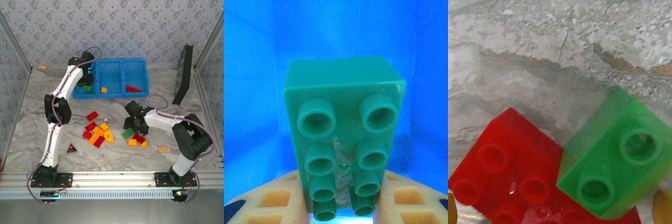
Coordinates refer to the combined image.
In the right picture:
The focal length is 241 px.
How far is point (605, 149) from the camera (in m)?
0.06
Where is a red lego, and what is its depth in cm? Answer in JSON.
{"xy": [527, 195], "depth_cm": 7.4}
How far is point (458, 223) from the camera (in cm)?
10.9
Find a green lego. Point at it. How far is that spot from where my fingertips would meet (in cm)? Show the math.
Where the fingertips would meet: at (555, 203), depth ≈ 9.3 cm
Green lego: at (622, 162), depth ≈ 6.2 cm
Forward = object depth − fingertip depth = 6.2 − 9.3 = -3.1 cm
Right of the fingertips ≈ 1.7 cm
Down from the fingertips ≈ -2.3 cm
Straight-line distance = √(forward² + right² + down²) = √((-3.1)² + 1.7² + (-2.3)²) = 4.2 cm
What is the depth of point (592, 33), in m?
0.08
